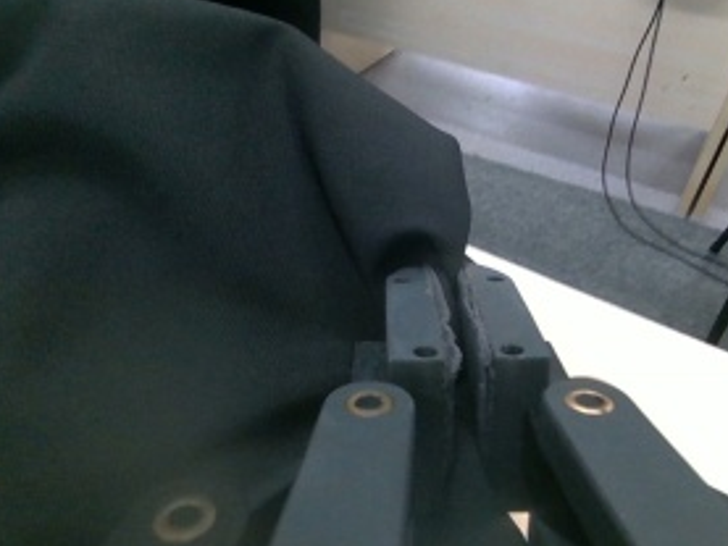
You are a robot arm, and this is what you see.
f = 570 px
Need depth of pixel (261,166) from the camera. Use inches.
Around 5.3 in.
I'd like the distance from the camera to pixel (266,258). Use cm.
Around 13.4 cm.
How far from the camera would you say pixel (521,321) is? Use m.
Around 0.089 m.
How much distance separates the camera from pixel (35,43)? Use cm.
Around 14.5 cm.
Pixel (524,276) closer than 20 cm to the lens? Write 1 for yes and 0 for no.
0
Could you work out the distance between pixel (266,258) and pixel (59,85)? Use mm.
Around 64 mm.
